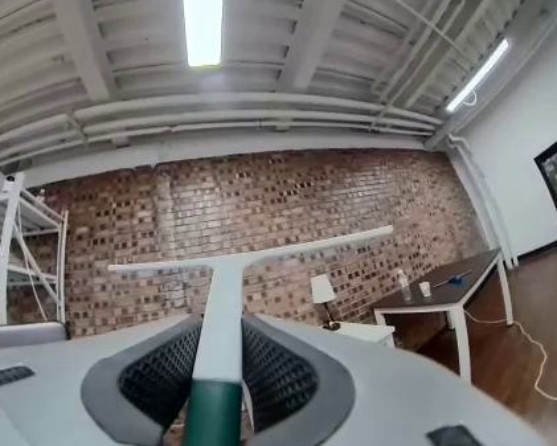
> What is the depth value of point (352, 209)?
Roughly 203.3 cm.
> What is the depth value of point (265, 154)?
Roughly 191.6 cm.
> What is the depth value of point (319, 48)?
Roughly 132.0 cm.
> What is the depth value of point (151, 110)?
Roughly 129.2 cm.
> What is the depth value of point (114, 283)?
Roughly 108.8 cm.
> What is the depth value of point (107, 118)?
Roughly 112.0 cm.
